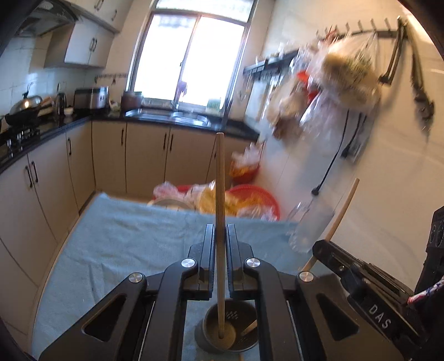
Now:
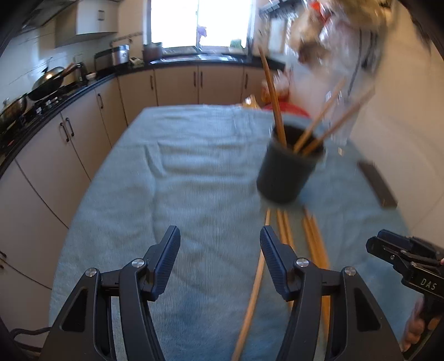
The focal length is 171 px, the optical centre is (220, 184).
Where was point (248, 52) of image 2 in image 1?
[224, 114]
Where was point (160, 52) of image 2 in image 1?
[138, 103]
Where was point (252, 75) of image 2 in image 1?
[223, 144]
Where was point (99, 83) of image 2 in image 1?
[71, 126]
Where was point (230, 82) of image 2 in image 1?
[200, 150]
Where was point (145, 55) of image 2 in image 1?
[123, 103]
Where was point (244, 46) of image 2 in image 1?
[221, 108]
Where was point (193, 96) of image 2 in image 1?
[161, 160]
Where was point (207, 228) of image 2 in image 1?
out of view
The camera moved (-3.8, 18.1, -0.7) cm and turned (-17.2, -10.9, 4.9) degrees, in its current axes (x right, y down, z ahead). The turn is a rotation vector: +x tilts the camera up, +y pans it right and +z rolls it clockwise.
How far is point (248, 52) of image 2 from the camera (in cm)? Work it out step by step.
Match in image 1: (224, 114)
Lens distortion: too large to triangulate
Depth by eye ~ 135.2 cm
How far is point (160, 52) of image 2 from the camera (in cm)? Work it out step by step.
Match in image 1: (138, 103)
Lens distortion: too large to triangulate
Depth by eye ~ 126.1 cm
